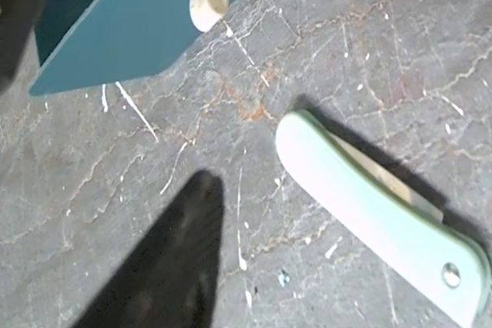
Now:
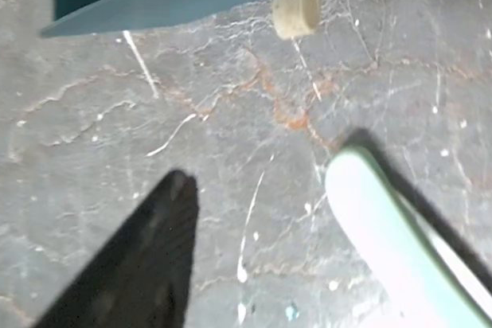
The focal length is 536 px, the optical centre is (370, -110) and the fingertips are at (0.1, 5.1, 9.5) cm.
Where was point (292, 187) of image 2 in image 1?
[263, 169]
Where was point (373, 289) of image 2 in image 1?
[336, 228]
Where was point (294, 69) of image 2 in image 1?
[246, 70]
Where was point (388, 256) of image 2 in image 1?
[331, 189]
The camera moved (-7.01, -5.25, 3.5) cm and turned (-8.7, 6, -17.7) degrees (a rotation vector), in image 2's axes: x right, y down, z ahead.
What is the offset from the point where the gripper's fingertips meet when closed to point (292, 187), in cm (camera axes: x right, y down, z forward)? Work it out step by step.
Match in image 1: (263, 169)
Lens distortion: small
Without the rotation = (263, 169) rotated by (8.7, -6, 17.7) degrees = (146, 29)
Parallax in y = 29 - 187 = -158 px
Pixels from centre = 29 - (-110) = 139 px
Depth = (focal length · move down - pixels from centre · move ahead) / parallax = (536 · (-5.25) - 139 · 3.5) / (-158) = (-2814 - 486.5) / (-158) = -3300.5 / (-158) = 20.9 cm
Right of the camera ≈ -3.0 cm
Down from the camera ≈ 10.8 cm
Offset = (right, down, depth) - fingertips = (-3.0, 10.8, 20.9) - (0.1, 5.1, 9.5) = (-3.1, 5.7, 11.4) cm
Is that point where the fingertips would close? no
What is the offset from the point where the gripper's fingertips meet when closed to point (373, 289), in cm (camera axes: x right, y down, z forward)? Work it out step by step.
Match in image 1: (336, 228)
Lens distortion: small
Without the rotation = (336, 228) rotated by (8.7, -6, 17.7) degrees = (200, 98)
Parallax in y = 98 - 289 = -191 px
Pixels from centre = 98 - (-110) = 208 px
Depth = (focal length · move down - pixels from centre · move ahead) / parallax = (536 · (-5.25) - 208 · 3.5) / (-191) = (-2814 - 728) / (-191) = -3542 / (-191) = 18.5 cm
Right of the camera ≈ 0.1 cm
Down from the camera ≈ 12.9 cm
Offset = (right, down, depth) - fingertips = (0.1, 12.9, 18.5) - (0.1, 5.1, 9.5) = (0.0, 7.8, 9.0) cm
Is that point where the fingertips would close? no
